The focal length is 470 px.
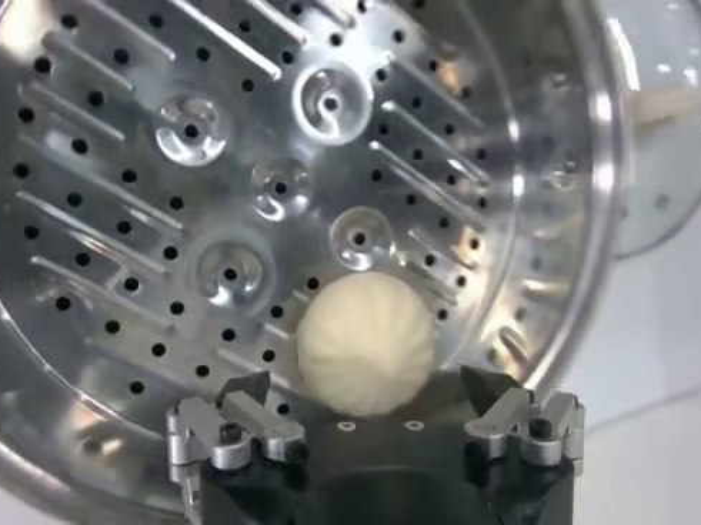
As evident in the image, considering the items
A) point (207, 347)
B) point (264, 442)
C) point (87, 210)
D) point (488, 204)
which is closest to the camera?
point (264, 442)

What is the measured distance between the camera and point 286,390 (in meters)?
0.268

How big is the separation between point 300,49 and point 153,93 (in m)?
0.076

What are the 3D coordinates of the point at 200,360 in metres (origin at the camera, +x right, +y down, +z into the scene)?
(-0.079, 0.052, 0.247)

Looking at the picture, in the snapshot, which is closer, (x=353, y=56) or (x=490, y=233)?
(x=353, y=56)

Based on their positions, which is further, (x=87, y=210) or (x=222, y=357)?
(x=222, y=357)

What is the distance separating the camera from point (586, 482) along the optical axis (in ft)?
1.425

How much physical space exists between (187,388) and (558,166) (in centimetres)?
22.7

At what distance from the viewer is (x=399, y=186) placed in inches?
10.38

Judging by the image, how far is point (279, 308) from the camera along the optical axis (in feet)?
0.848

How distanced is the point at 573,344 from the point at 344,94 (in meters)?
0.169

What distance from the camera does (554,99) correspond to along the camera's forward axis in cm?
23.8

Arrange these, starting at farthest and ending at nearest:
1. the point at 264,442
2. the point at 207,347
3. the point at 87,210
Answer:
the point at 207,347 → the point at 87,210 → the point at 264,442

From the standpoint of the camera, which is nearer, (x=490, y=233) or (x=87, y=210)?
(x=87, y=210)

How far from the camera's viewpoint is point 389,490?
12.9 centimetres

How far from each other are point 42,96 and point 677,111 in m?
0.468

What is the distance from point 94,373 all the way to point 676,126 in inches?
22.19

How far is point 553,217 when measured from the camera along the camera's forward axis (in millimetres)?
248

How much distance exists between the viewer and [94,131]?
219mm

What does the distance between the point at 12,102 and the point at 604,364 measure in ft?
1.809

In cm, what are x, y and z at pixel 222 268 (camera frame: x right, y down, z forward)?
(-6.7, 0.3, 24.4)

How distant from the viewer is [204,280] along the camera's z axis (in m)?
0.243

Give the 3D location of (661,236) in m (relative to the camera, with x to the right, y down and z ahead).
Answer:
(0.330, -0.028, 0.497)
